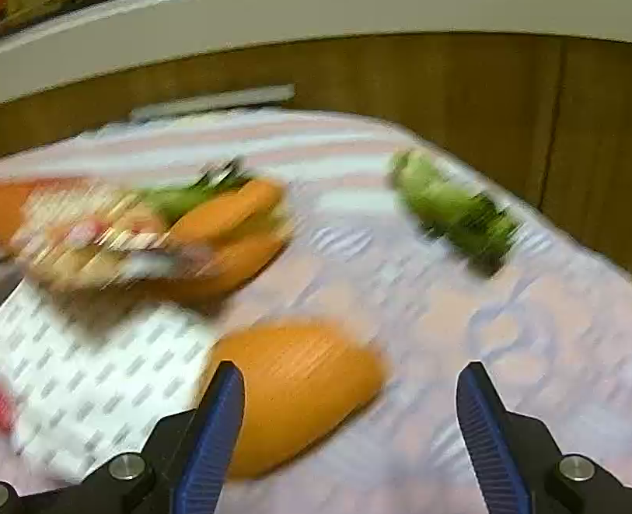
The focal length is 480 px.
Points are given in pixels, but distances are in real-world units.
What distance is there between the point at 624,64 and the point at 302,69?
0.927 ft

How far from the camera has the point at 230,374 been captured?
4.42 inches

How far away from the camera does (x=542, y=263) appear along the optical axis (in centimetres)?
22.1

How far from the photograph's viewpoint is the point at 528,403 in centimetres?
16.9

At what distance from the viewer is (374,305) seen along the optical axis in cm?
21.3

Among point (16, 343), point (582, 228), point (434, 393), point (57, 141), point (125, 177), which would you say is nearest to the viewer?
point (16, 343)

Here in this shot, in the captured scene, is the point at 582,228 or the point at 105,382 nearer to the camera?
the point at 105,382

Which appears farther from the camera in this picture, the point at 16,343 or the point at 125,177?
the point at 125,177

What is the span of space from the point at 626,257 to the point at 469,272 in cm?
39.1

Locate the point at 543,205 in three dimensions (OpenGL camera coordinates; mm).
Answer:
(229, 53, -444)

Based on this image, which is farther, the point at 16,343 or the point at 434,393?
the point at 434,393

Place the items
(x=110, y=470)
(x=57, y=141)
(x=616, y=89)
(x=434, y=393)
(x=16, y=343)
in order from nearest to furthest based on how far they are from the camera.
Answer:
(x=110, y=470) < (x=16, y=343) < (x=434, y=393) < (x=616, y=89) < (x=57, y=141)

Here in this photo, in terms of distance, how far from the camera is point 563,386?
17.2cm

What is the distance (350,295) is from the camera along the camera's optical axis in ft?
0.716

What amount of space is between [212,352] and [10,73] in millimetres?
364

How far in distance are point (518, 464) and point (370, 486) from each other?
0.090 meters

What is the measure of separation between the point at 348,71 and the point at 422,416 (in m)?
0.286

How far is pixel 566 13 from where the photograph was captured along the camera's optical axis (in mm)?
298

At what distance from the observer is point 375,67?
14.23 inches

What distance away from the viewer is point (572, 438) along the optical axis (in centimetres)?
15.4

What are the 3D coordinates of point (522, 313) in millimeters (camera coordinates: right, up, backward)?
(93, -26, -201)

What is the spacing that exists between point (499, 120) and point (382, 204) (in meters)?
0.197

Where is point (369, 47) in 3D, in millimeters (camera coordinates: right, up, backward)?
(40, 165, -349)
